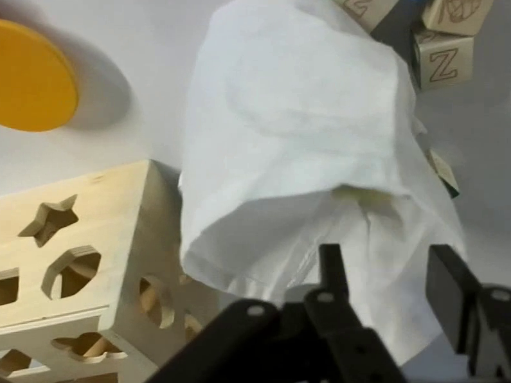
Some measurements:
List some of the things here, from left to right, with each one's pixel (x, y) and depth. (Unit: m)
- wooden alphabet block: [440, 60]; 0.270 m
- wooden alphabet block: [442, 168]; 0.358 m

